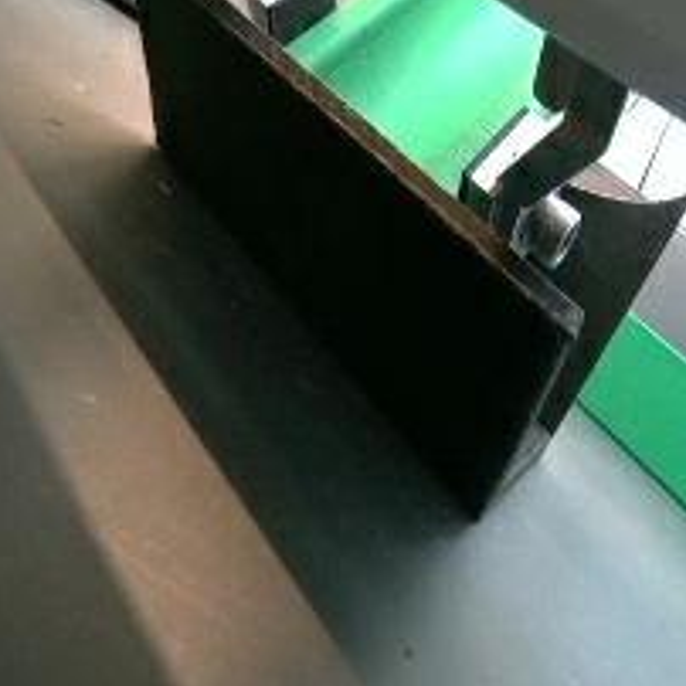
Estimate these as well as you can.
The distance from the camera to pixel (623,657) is 10.4cm.
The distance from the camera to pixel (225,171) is 12.8cm.
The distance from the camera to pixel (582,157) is 9.1cm.
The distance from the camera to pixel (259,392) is 9.0cm.
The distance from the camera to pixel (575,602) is 10.8cm.
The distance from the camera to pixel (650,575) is 15.6cm.
